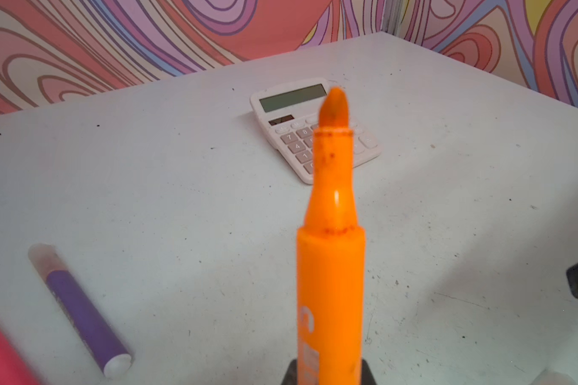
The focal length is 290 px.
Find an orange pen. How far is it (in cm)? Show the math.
Location: (330, 234)
Edge pixels: (297, 281), (363, 281)
Size in the image = 363 - 297 = 66 px
Physical size ~ 1.3 cm
Distance from the camera = focal length * physical size / size in the image = 290 * 1.3 / 66 = 5.7 cm
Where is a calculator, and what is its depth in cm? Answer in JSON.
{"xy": [285, 105], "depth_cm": 36.8}
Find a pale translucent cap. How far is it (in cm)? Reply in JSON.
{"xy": [44, 258], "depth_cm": 22.3}
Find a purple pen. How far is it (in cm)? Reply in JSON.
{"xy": [112, 357], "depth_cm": 17.8}
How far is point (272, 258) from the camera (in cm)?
25.1
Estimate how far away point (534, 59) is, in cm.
56.4
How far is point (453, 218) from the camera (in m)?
0.30
